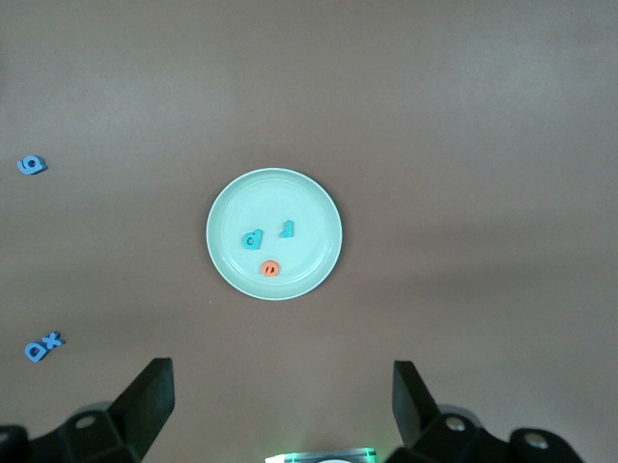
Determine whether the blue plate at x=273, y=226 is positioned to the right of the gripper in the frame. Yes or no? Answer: no
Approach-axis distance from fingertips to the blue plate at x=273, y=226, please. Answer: ~409 mm
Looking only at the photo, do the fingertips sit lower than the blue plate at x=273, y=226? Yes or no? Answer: yes
